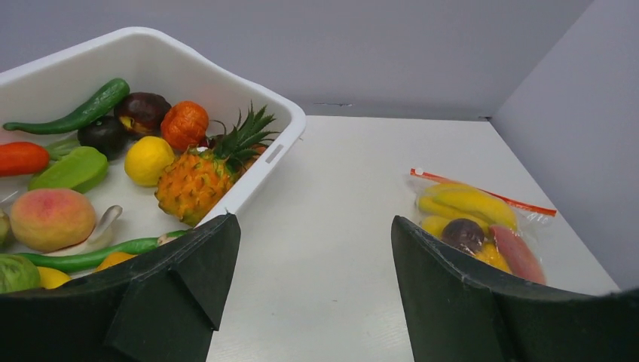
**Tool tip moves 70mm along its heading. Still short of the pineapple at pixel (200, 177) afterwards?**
yes

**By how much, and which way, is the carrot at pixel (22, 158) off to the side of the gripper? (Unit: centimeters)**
Estimate: 36.5cm to the left.

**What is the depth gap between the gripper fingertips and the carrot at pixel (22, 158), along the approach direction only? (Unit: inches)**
Estimated 7.4in.

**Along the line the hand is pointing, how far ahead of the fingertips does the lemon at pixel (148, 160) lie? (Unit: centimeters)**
Around 22.6cm to go.

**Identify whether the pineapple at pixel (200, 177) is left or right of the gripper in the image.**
The answer is left.

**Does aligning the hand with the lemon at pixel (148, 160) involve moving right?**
no

